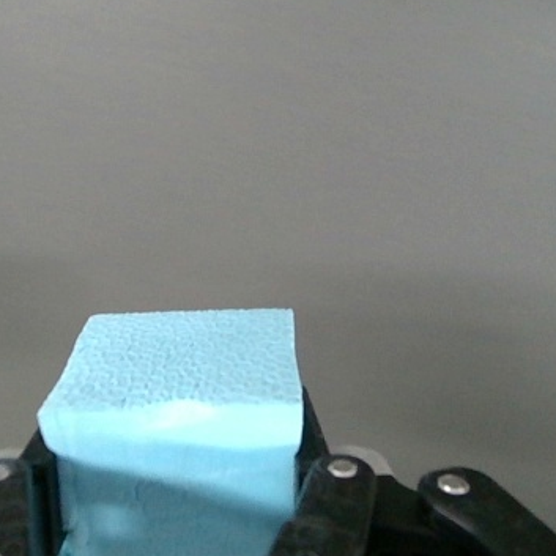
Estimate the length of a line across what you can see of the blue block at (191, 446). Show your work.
Physical size: about 5.3 cm
Edges: (49, 446), (296, 446)
Size in pixels = 296 - 49 = 247 px
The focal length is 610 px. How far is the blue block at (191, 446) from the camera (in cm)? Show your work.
Depth = focal length * physical size / size in pixels = 610 * 5.3 / 247 = 13.1 cm
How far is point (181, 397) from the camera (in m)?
0.132
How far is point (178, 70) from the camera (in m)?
0.393
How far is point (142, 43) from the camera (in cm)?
39.2
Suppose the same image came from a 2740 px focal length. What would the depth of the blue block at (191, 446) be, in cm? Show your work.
Depth = focal length * physical size / size in pixels = 2740 * 5.3 / 247 = 58.8 cm
